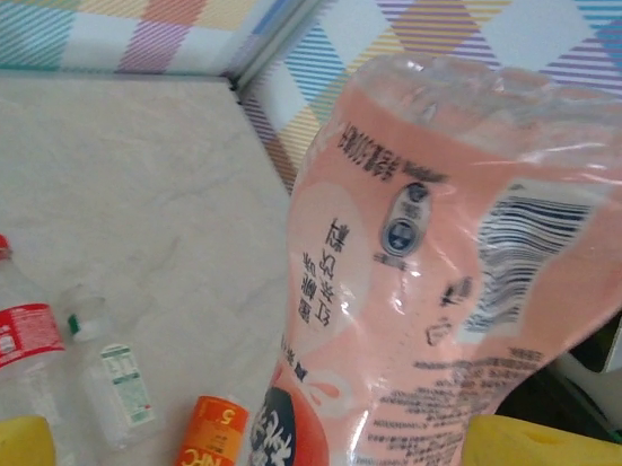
### Would it be wrong to say the orange NFC label at (211, 445) is in the right half of the picture?
A: no
B: yes
B

### To push the orange NFC label at (211, 445) off the farther of the photo's left and right edges, which side of it do I poke, right or left?
A: left
B: right
A

### With 12 o'clock as straight ahead, which is closer to the direction of the red label at (18, 332) for a viewer in front of the camera looking back at it: 3 o'clock or 9 o'clock?
A: 9 o'clock
B: 3 o'clock
B

